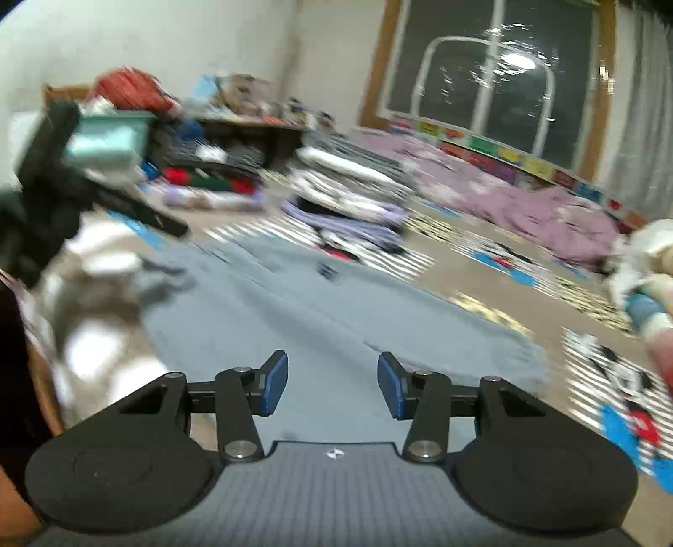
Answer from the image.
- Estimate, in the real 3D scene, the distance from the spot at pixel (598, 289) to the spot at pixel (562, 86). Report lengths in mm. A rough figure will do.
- 1220 millimeters
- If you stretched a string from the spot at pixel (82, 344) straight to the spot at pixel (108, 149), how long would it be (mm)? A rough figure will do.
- 415 millimeters
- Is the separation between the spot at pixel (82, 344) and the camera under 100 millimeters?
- no
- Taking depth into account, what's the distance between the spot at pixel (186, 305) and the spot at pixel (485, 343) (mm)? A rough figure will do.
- 360 millimeters
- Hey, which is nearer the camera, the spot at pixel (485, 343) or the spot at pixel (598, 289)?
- the spot at pixel (485, 343)
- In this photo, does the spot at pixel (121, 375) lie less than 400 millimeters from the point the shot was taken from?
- yes
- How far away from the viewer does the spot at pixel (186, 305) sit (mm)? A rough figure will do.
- 316 millimeters
